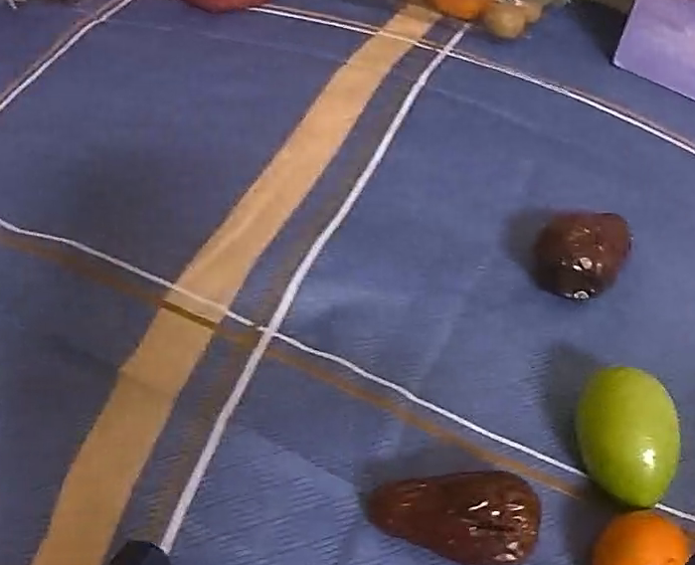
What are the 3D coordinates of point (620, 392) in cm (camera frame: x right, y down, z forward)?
(9.3, 3.6, 19.1)

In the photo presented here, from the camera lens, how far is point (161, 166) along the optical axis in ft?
0.930

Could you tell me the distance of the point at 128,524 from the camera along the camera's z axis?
0.186 metres

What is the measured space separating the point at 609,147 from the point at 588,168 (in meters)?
0.027

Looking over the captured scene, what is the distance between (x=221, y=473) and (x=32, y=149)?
21.0 centimetres

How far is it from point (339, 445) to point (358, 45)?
0.808ft

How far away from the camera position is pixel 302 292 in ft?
0.797

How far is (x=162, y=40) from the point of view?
13.88 inches

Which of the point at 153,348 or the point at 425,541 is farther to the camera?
the point at 153,348

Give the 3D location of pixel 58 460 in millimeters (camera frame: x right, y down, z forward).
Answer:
(-107, 60, 198)

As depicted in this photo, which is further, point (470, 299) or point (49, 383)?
point (470, 299)

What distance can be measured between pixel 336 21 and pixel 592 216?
21.7 centimetres

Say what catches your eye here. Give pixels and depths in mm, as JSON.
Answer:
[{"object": "dark brown fruit", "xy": [461, 520], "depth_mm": 170}, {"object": "green fruit", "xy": [627, 436], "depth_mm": 183}]

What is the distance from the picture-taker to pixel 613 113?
328mm

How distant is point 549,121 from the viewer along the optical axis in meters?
0.316

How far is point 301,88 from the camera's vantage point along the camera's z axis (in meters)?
0.321

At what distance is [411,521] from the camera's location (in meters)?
0.176

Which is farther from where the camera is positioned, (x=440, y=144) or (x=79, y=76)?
(x=79, y=76)
